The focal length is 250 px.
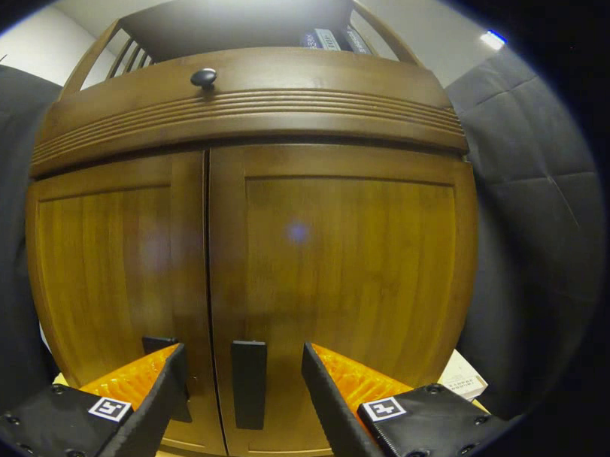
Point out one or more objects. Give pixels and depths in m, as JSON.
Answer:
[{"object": "knobbed drawer", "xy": [244, 113], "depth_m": 0.197}]

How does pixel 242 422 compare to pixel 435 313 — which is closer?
pixel 242 422

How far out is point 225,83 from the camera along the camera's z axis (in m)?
0.198

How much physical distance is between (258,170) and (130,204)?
12.9 centimetres

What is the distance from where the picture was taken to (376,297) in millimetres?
208

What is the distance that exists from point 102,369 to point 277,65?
1.556ft

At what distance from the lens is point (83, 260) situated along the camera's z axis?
177mm

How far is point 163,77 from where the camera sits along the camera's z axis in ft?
0.631

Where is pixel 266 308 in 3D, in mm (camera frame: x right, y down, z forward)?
(-31, 79, 199)

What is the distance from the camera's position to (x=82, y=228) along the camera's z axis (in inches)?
6.96

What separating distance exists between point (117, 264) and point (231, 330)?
13.7 centimetres

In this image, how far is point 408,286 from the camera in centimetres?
21.1

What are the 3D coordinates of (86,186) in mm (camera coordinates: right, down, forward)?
(-228, -60, 177)

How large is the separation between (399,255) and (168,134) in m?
0.250

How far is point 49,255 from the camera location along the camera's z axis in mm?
166

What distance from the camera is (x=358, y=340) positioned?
0.207 m
